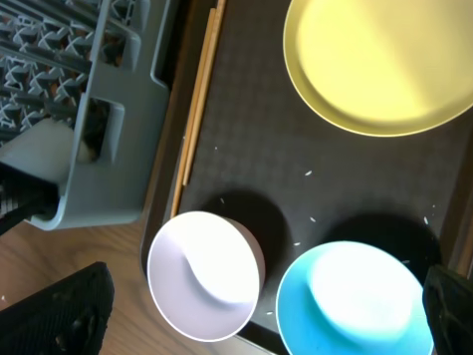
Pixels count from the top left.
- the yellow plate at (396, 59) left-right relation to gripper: right
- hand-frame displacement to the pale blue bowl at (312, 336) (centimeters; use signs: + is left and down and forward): (-4, 18, 13)
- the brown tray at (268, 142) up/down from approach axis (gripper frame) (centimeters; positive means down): 4
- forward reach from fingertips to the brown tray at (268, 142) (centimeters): 24
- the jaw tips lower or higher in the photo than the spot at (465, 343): higher
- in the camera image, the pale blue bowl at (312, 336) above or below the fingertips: below
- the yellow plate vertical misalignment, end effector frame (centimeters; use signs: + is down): -5
